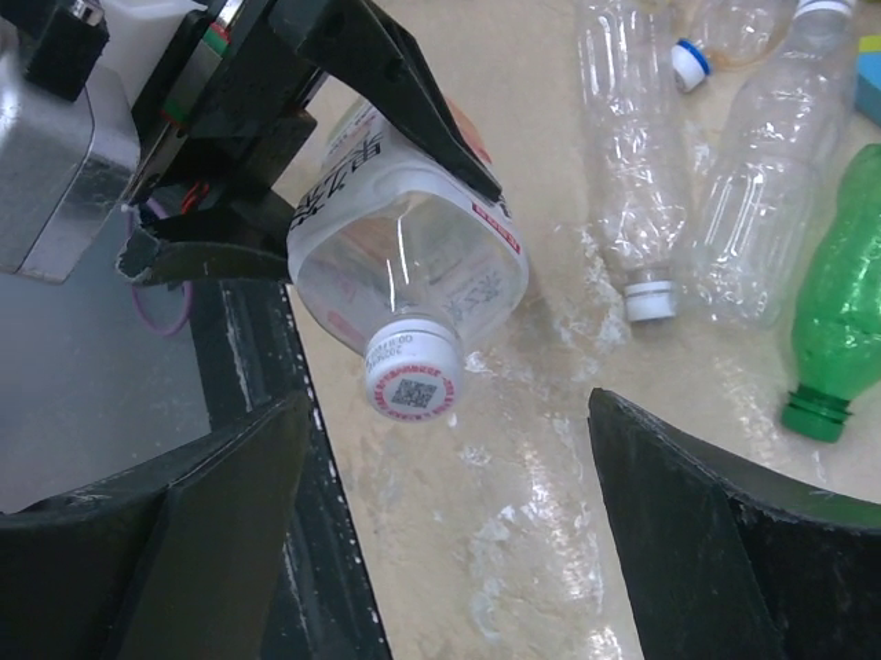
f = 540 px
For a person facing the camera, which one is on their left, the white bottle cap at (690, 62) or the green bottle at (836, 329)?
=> the green bottle
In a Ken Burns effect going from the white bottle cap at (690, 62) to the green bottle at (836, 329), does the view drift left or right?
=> right
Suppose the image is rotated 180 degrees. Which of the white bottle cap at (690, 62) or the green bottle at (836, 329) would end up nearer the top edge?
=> the green bottle
